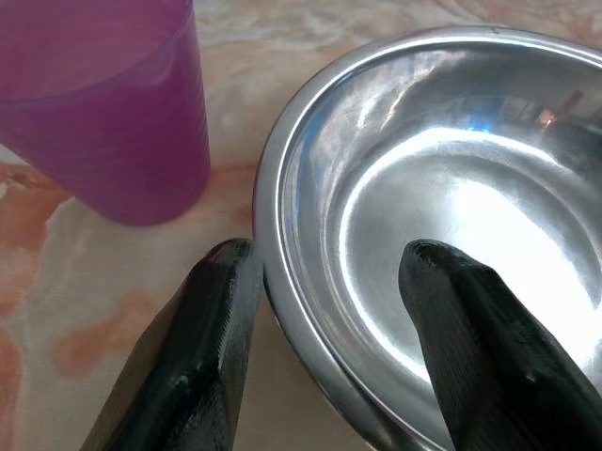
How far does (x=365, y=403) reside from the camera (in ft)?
0.296

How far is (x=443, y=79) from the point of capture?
0.172 metres

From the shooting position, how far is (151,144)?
0.406 ft

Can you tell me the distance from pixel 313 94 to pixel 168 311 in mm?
104

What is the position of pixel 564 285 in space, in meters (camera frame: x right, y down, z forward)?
(0.109, 0.025, 0.160)

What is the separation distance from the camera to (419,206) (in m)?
0.173

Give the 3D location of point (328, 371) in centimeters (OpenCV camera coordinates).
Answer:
(0.6, 3.6, 9.4)

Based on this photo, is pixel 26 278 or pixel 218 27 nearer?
pixel 26 278

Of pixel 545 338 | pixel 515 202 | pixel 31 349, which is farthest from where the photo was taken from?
pixel 515 202

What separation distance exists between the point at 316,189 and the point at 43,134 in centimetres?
9.2

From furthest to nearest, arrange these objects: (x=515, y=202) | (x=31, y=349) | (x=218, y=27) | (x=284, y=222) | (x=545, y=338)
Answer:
(x=218, y=27) > (x=515, y=202) > (x=31, y=349) > (x=284, y=222) > (x=545, y=338)

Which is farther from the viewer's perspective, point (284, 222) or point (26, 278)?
point (26, 278)

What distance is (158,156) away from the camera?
0.130m

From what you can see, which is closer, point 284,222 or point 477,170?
point 284,222

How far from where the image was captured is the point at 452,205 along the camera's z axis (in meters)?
0.174

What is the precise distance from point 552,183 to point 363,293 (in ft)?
0.355

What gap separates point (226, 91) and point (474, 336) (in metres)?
0.187

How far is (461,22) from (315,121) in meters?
0.166

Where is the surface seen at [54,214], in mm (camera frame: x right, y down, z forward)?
(-114, -5, 172)

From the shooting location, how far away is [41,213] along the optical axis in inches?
6.78

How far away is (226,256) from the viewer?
85 mm

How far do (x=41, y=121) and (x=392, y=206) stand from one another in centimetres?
13.1

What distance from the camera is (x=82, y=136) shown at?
107 mm
